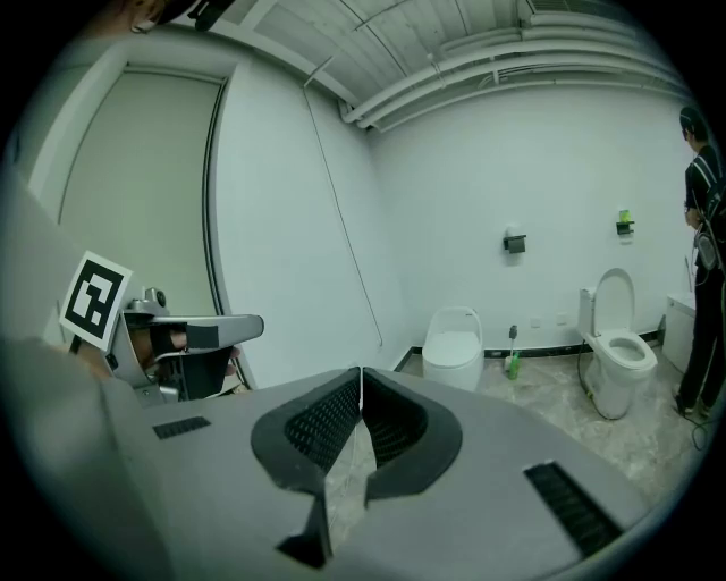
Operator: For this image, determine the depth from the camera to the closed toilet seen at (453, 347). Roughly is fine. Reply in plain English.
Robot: The camera sees the closed toilet seen at (453, 347) at a depth of 104 centimeters.
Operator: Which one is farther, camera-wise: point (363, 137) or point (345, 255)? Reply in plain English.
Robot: Between point (363, 137) and point (345, 255), the greater distance from the camera belongs to point (363, 137).
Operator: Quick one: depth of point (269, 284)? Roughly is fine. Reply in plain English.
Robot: The camera sees point (269, 284) at a depth of 72 centimeters.
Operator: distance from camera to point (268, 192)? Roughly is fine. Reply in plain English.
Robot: Along the camera's viewing axis, point (268, 192) is 73 centimeters out.
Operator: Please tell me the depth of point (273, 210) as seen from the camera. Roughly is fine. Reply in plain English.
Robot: The distance between the camera and point (273, 210) comes out to 75 centimeters.
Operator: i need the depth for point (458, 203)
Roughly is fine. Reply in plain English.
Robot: In this image, the depth of point (458, 203) is roughly 129 centimeters.
